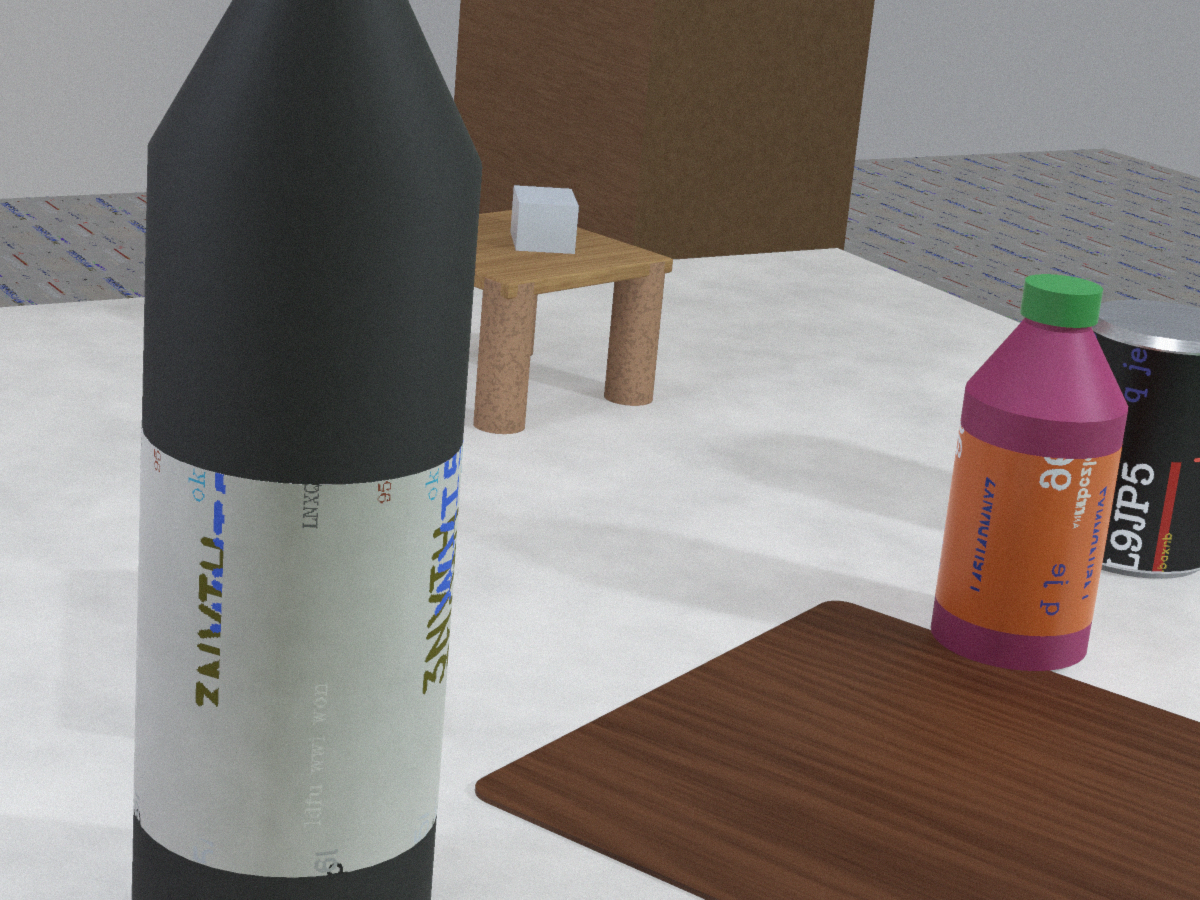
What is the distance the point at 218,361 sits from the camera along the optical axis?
58.0cm

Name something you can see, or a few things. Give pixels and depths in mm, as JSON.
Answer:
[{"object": "bottle", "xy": [1032, 488], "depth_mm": 873}, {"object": "can", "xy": [1155, 437], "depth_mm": 986}]

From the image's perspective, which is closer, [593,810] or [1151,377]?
[593,810]

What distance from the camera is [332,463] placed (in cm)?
58.7

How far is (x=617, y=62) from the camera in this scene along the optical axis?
381.0cm

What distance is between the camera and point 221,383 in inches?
22.91

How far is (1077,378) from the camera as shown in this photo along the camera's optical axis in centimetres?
86.8

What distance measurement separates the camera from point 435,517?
2.016ft

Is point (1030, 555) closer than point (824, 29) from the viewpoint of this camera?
Yes

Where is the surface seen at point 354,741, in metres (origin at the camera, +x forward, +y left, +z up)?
(0.617, 0.067, -0.079)

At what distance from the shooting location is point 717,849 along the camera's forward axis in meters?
0.738

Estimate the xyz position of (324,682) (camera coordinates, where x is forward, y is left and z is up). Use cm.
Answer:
(60.7, 7.4, -6.2)

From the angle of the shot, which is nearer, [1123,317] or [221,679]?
[221,679]

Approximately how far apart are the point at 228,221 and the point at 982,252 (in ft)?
16.594

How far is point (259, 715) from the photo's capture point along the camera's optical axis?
608mm

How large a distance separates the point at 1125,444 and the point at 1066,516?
0.419 ft

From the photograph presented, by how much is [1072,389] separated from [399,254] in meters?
0.372

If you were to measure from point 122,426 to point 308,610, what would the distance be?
20.13 inches
